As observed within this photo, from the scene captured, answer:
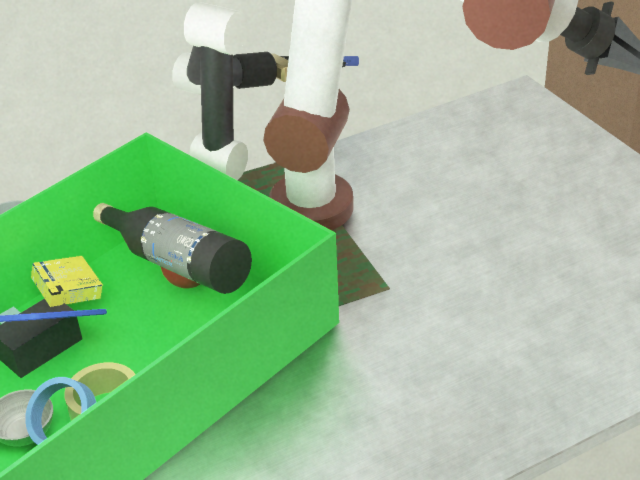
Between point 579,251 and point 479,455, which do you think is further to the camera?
point 579,251

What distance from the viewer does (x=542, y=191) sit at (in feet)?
6.05

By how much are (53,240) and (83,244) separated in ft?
0.20

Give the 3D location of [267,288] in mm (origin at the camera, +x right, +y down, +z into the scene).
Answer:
(-69, 64, 1435)

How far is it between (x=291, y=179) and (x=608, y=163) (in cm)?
56.7

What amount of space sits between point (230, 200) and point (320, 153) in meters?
0.16

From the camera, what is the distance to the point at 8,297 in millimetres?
1637

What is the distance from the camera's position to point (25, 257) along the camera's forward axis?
1.63m

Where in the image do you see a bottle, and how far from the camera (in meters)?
(181,246), 1.488 meters

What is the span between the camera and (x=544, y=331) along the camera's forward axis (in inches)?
62.33

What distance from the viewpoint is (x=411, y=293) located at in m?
1.66

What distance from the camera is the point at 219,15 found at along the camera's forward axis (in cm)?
158.1

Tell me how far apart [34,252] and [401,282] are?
557 mm

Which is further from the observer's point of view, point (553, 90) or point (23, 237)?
point (553, 90)

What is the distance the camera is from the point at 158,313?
163.9cm

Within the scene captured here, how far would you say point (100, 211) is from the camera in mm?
1650

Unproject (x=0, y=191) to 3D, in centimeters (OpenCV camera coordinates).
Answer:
(-101.4, -15.4, 346.6)
